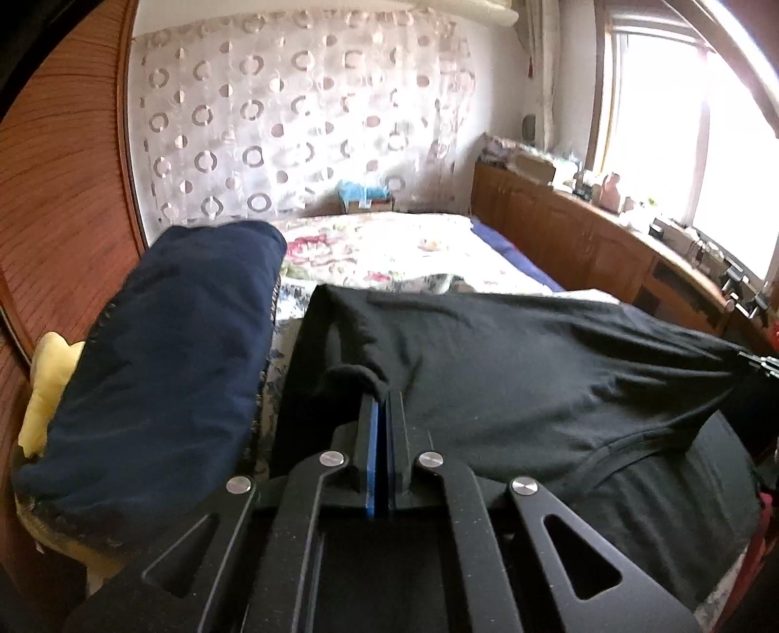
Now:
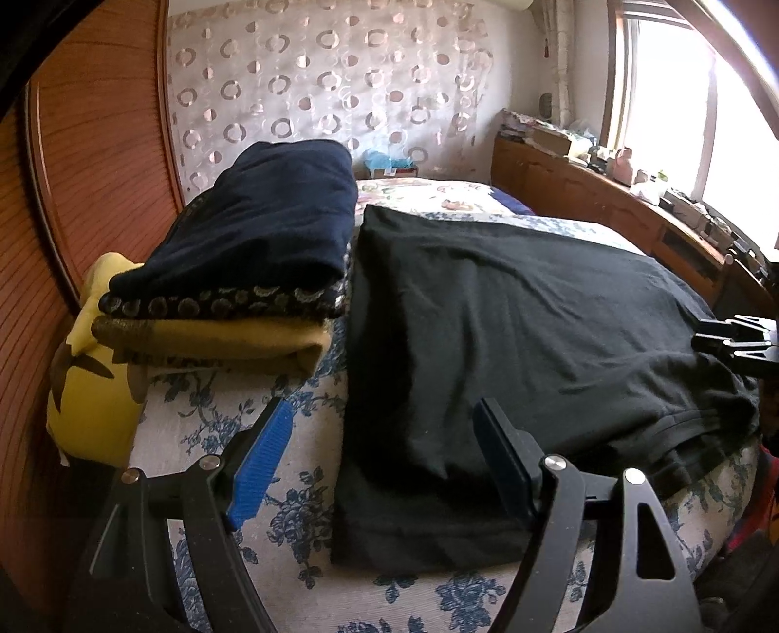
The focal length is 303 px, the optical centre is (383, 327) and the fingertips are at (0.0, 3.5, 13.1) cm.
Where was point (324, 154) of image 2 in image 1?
[233, 264]
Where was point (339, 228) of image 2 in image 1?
[228, 444]
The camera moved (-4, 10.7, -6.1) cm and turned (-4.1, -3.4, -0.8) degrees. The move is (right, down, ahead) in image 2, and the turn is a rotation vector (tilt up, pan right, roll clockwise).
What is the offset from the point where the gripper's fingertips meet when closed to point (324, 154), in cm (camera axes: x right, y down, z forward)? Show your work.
In image 1: (233, 264)
Lens distortion: too large to triangulate
Estimated depth ≈ 25.3 cm
Right of the camera ≈ -5.7 cm
Down from the camera ≈ -16.8 cm
From the fingertips = (right, down, depth) - fingertips = (-5.7, -16.8, 25.3) - (0.0, 3.5, 13.1) = (-5.7, -20.3, 12.2) cm
If I closed now, would that point be between the fingertips? no
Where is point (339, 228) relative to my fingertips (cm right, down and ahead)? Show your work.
In image 1: (228, 444)
Lens distortion: too large to triangulate
Estimated depth ≈ 16.9 cm
Right of the camera ≈ -2.6 cm
Down from the camera ≈ -5.8 cm
From the fingertips = (right, down, depth) - fingertips = (-2.6, -5.8, 16.9) - (0.0, 3.5, 13.1) = (-2.6, -9.3, 3.8) cm
If I closed now, would that point be between the fingertips? no
